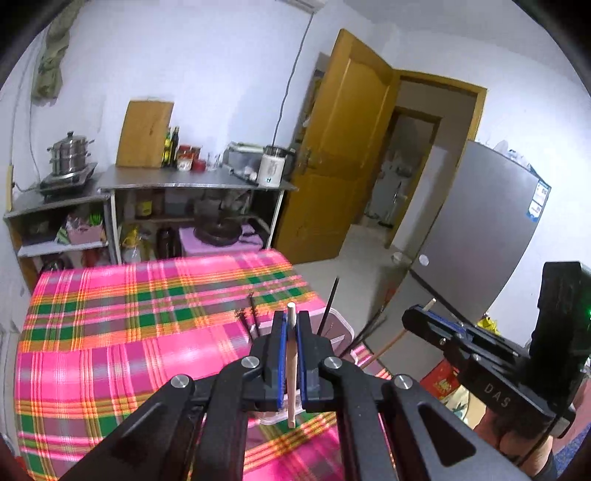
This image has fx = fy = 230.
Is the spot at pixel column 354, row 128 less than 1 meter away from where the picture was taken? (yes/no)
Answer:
no
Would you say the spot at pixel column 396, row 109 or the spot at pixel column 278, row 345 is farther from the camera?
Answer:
spot at pixel column 396, row 109
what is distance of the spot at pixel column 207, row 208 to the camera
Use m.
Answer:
1.49
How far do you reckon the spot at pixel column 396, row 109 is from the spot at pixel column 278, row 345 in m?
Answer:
3.73
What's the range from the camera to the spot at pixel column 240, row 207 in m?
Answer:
1.64
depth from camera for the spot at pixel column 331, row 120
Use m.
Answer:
1.35
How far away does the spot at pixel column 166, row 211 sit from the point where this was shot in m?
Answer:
1.34
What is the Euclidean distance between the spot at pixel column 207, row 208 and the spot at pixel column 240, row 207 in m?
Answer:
0.26
